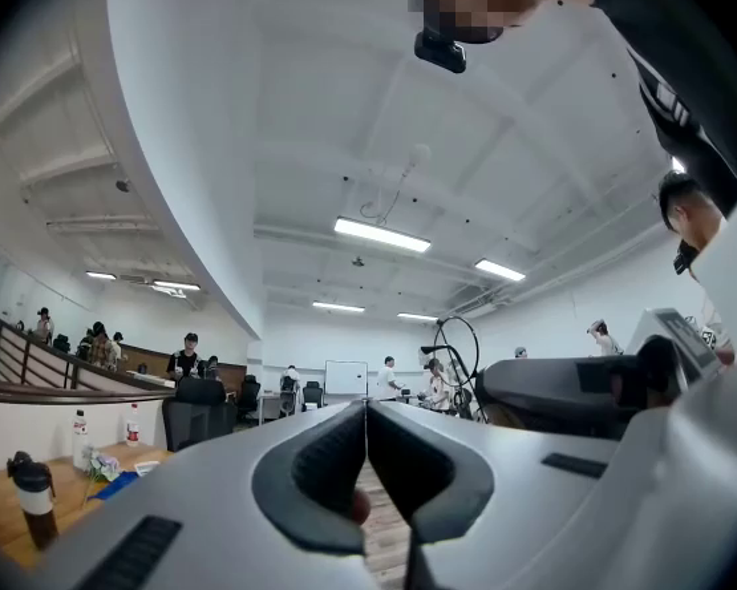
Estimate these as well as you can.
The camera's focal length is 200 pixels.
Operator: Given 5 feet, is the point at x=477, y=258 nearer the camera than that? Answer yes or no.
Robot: No.
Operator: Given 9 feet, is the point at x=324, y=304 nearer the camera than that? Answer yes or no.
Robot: No.
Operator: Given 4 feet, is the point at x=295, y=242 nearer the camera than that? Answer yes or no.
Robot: No.
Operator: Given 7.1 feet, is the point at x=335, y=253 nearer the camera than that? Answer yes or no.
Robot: No.
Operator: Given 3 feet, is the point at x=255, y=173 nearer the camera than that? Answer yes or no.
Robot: No.
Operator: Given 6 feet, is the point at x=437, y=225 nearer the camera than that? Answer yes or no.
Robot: No.
